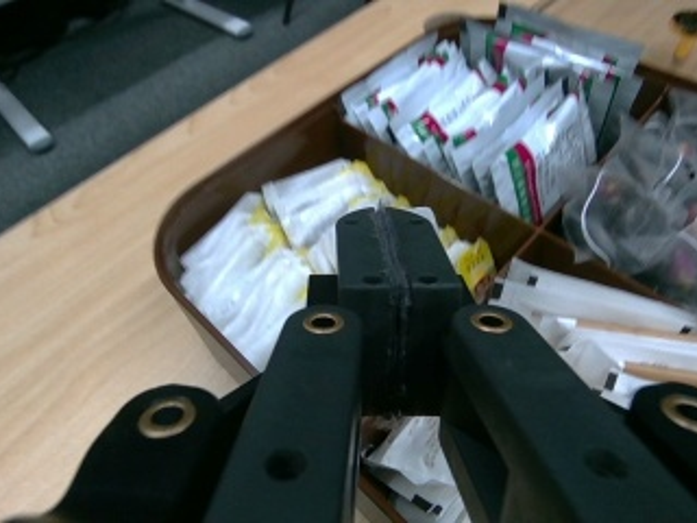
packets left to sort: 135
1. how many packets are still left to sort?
there are 135 packets left to sort.
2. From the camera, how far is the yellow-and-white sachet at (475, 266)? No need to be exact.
~22 cm
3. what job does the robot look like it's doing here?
it seems to be picking or sorting small packets in a divided tray.
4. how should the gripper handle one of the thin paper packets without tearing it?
pinch it gently by one edge and lift it slowly so the paper doesn't rip.
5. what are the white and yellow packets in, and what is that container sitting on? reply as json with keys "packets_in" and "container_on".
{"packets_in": "brown divided tray", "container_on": "wooden table"}
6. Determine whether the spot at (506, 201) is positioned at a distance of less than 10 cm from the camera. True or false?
False
